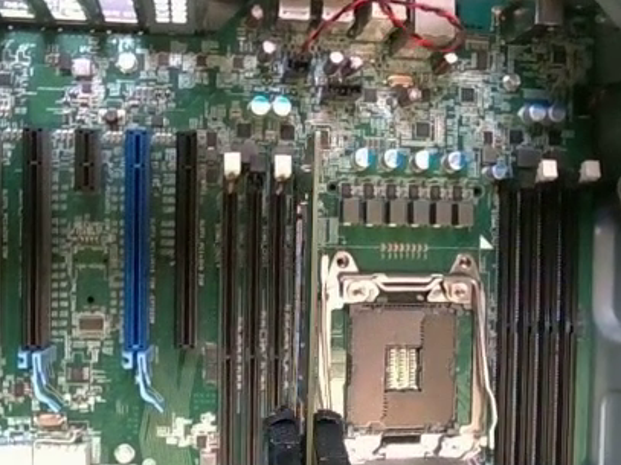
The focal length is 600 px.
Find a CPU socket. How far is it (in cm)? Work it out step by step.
Position in the image: (408, 352)
Edge pixels: (405, 434), (409, 274)
Span in pixels = √((409 − 405)² + (434 − 274)²) = 160 px
Real span ≈ 7.1 cm
Distance from the camera = focal length × real span ÷ span in pixels = 600 × 7.1 ÷ 160 = 26.6 cm
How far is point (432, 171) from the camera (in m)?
0.267
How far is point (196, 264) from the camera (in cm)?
25.4
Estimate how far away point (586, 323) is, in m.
0.276
